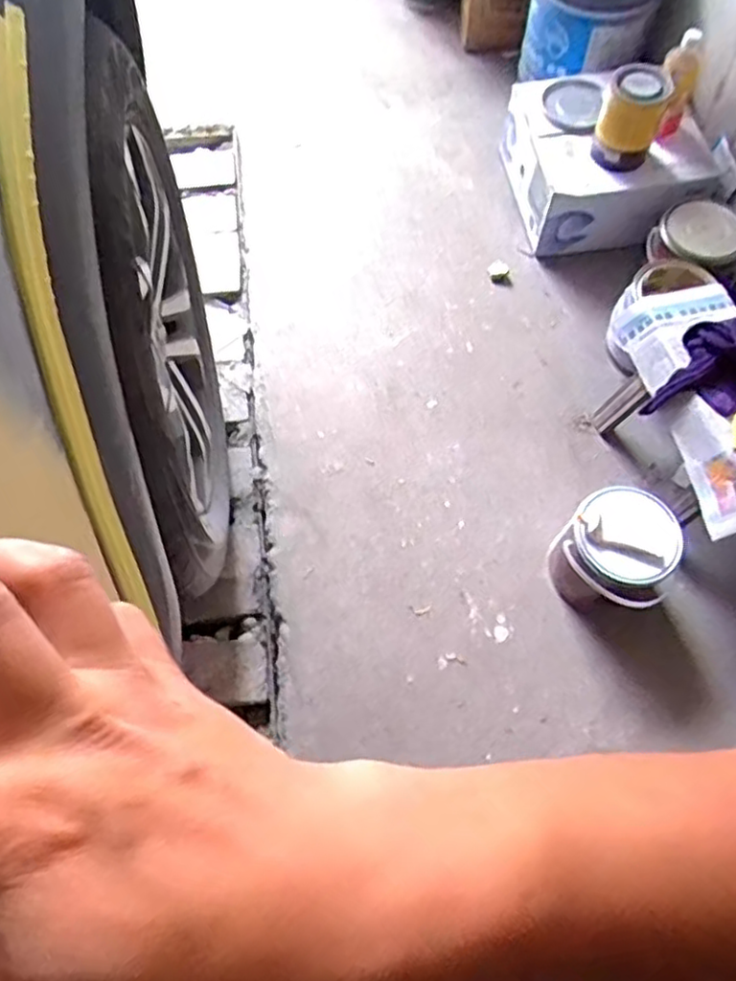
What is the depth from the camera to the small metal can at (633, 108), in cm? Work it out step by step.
Opposite edges: (649, 64), (616, 152)
Real size parallel to the image plane ≈ 17.2 cm
Apparent size = √((649 - 616)² + (152 - 64)²) = 94 px
Focal length ≈ 700 px
Distance from the camera = focal length × real size / apparent size = 700 × 17.2 / 94 = 128.1 cm
